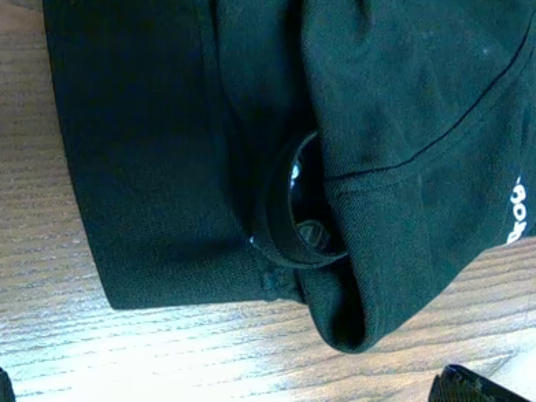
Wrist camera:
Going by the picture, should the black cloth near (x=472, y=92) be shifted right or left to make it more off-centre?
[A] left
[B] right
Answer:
B
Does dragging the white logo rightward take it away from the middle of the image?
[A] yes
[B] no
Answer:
A
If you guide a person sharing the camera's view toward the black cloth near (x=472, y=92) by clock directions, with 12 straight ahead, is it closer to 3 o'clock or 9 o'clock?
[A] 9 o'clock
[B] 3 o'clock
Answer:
B
